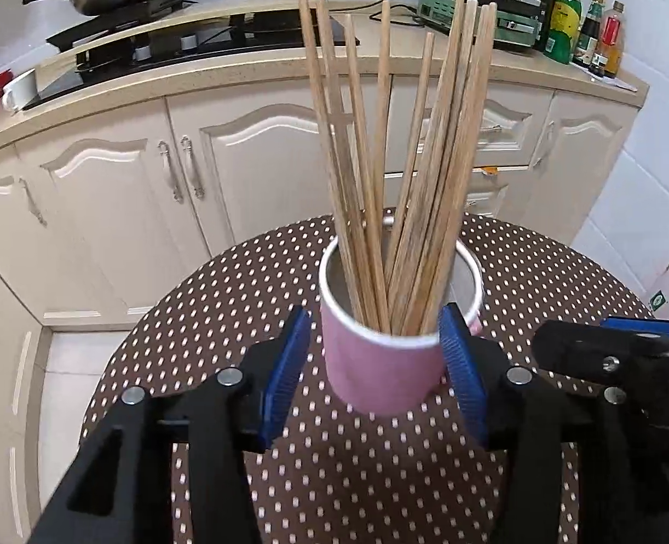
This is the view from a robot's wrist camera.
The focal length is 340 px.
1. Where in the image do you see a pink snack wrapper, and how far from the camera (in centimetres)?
I don't see any pink snack wrapper in this image.
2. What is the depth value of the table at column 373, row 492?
17.8 centimeters
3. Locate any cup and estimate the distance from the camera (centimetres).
column 381, row 371, 15.8 centimeters
